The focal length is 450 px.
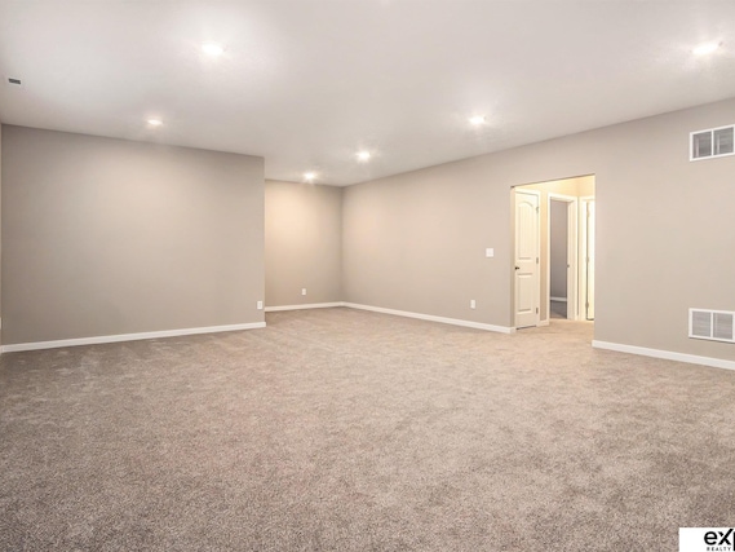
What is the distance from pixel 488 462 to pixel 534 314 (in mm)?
5247

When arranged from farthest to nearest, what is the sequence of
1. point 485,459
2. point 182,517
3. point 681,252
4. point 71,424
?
1. point 681,252
2. point 71,424
3. point 485,459
4. point 182,517

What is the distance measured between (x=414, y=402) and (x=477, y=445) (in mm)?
839

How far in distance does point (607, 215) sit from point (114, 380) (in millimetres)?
5672

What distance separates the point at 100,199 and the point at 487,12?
5.24 metres

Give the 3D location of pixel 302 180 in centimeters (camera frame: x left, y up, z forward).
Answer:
(134, 197, 932)

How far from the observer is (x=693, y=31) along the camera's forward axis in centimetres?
322

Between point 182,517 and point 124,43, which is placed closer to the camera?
point 182,517

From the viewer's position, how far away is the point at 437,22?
121 inches

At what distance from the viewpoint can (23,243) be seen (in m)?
5.43

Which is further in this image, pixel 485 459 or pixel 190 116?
pixel 190 116

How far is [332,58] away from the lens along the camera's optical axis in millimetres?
3622

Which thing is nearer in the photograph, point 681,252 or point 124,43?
point 124,43

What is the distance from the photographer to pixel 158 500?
206 centimetres

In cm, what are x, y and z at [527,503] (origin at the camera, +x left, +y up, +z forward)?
(-73, -103, 207)

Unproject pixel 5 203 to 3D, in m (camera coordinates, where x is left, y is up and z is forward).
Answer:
(4.32, 0.86, 5.32)

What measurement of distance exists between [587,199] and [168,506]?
316 inches

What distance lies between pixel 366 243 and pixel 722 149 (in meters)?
6.08

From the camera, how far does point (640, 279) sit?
527 cm

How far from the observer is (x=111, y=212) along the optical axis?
19.6 feet

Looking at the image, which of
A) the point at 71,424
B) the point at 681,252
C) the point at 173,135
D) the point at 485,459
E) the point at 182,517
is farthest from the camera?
the point at 173,135

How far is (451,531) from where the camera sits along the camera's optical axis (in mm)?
1849

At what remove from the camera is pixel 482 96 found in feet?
14.8
